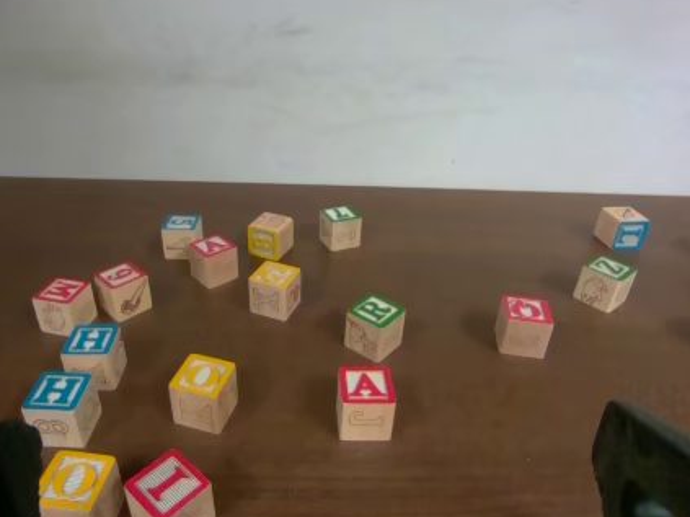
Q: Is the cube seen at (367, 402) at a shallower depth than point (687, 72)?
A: yes
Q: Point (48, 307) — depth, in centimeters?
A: 35.9 cm, roughly.
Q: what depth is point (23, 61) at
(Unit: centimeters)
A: 54.3 cm or so.
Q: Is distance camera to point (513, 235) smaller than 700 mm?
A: yes
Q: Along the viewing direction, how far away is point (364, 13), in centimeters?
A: Roughly 53.0 cm.
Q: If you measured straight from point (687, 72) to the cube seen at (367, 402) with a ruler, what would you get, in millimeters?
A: Estimated: 516 mm.
